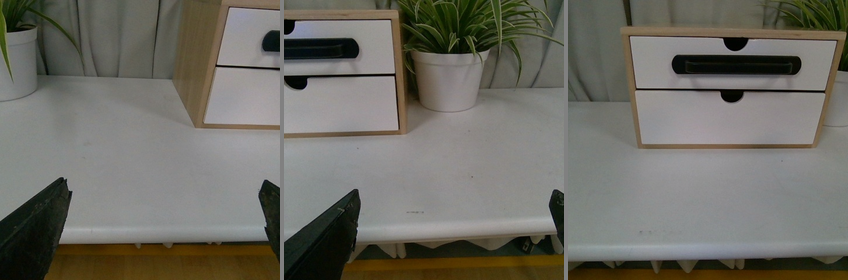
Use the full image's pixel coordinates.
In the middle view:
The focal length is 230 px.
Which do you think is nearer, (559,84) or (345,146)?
(345,146)

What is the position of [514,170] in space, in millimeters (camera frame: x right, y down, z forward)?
(137, 46, 346)

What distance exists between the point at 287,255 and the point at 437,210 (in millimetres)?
233

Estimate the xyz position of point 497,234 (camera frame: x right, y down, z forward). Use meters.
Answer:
(0.085, 0.110, 0.265)

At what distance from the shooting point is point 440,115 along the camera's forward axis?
0.519 metres

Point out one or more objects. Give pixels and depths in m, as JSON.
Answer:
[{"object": "drawer", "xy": [375, 59], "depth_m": 0.369}]

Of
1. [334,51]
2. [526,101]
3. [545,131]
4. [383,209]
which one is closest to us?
[383,209]

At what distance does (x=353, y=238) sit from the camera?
0.094 meters

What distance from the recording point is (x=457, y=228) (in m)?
0.263

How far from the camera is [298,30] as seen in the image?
34.5 centimetres

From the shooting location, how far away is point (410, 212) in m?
0.282

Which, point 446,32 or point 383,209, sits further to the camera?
point 446,32

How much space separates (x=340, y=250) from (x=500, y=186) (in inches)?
10.70

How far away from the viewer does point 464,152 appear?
391mm

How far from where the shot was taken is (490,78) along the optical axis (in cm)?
64.8

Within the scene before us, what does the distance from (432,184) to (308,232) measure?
10.20 inches

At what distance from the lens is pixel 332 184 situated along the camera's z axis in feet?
1.085

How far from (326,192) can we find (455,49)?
14.13 inches
